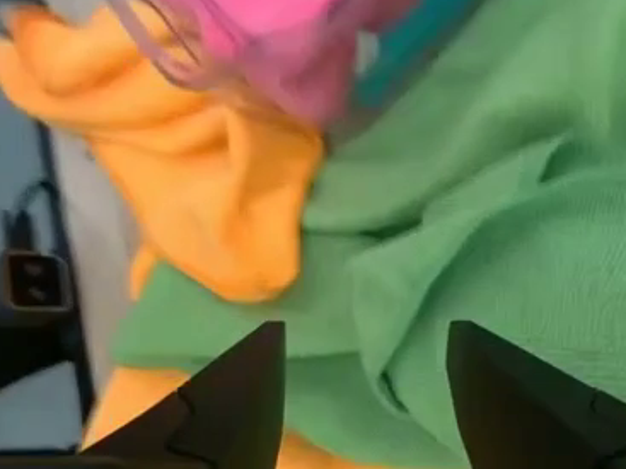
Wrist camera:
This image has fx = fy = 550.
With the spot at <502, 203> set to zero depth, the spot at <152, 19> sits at 5.7 inches.
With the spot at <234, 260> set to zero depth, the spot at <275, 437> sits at -7.5 inches.
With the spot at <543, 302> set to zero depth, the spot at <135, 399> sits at 4.9 inches.
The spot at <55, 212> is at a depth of 17.0 inches.
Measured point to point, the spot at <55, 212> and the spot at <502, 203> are 13.7 inches apart.
